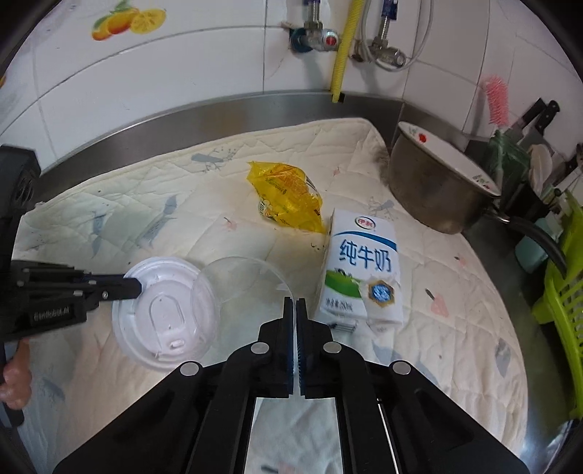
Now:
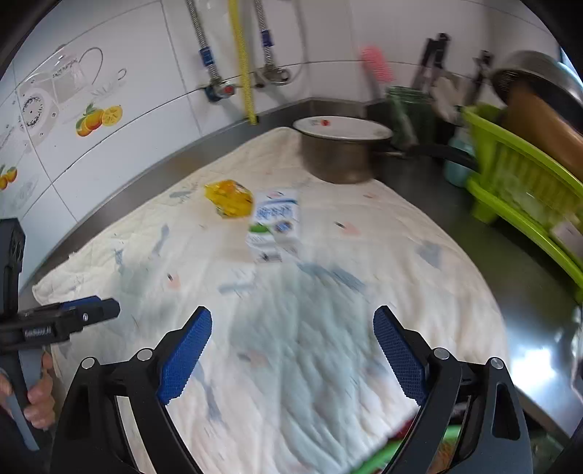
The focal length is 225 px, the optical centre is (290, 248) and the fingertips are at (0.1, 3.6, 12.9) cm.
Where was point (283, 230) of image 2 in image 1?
[381, 300]
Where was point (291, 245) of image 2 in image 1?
[384, 325]
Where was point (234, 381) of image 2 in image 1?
out of view
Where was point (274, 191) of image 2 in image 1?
[364, 216]
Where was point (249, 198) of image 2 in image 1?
[318, 207]
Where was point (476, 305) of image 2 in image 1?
[517, 423]
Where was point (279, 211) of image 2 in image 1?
[372, 255]
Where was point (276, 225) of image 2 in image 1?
[371, 285]
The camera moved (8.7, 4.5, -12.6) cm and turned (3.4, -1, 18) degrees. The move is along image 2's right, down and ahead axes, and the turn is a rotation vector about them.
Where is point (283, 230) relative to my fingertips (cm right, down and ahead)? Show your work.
Match in image 1: (381, 300)
Lens distortion: small
Corrected for the turn = (381, 300) rotated by (-3.4, 1, -18) degrees = (401, 282)
Parallax in x = 401 - 283 = 118 px
Pixels from centre = 401 - 290 = 111 px
Depth = (focal length × move right - pixels from centre × move ahead) / parallax = (225 × 8.7 - 111 × (-12.6)) / 118 = (1957.5 - (-1398.6)) / 118 = 3356.1 / 118 = 28.4 cm
Right of the camera = (x - centre x) × depth / focal length = (283 - 290) × 28.4 / 225 = -0.9 cm
Down from the camera = (y - centre y) × depth / focal length = (230 - 248) × 28.4 / 225 = -2.3 cm
From the fingertips = (right, down, depth) - fingertips = (-0.9, -2.3, 28.4) - (0.1, 3.6, 12.9) = (-1.0, -5.9, 15.5) cm
Between the fingers? no
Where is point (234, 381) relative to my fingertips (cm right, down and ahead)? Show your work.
Match in image 1: out of view, so can't triangulate
Depth by eye ≈ 20.0 cm
Right of the camera ≈ -6.0 cm
Down from the camera ≈ 13.9 cm
From the fingertips = (right, down, depth) - fingertips = (-6.0, 13.9, 20.0) - (0.1, 3.6, 12.9) = (-6.1, 10.3, 7.1) cm
Between the fingers? no
